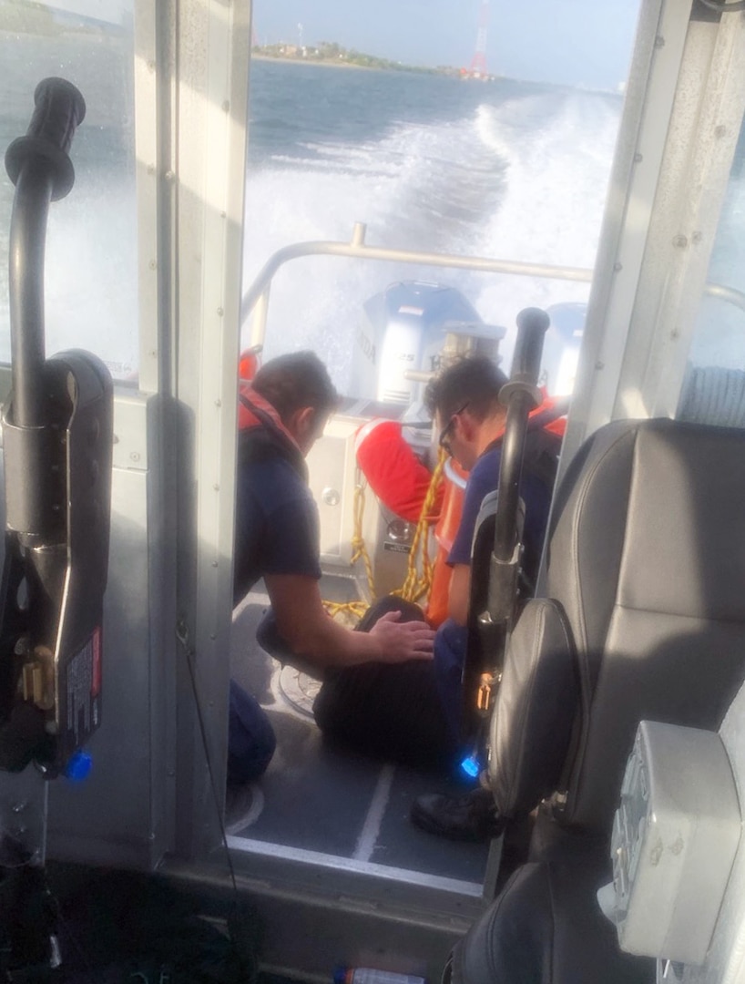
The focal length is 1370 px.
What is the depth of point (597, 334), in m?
2.833
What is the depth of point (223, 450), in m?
2.940
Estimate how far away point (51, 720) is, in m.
2.672
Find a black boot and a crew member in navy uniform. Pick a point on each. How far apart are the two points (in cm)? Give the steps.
Black boot: at (458, 814), depth ≈ 339.0 cm
Crew member in navy uniform: at (295, 558), depth ≈ 339.7 cm
Gap in the image plane ≈ 75.4 cm
Depth gap = 339.7 - 339.0 = 0.7 cm
Distance = √(gap in the image plane² + depth gap²) = √(75.4² + 0.7²) = 75.4 cm
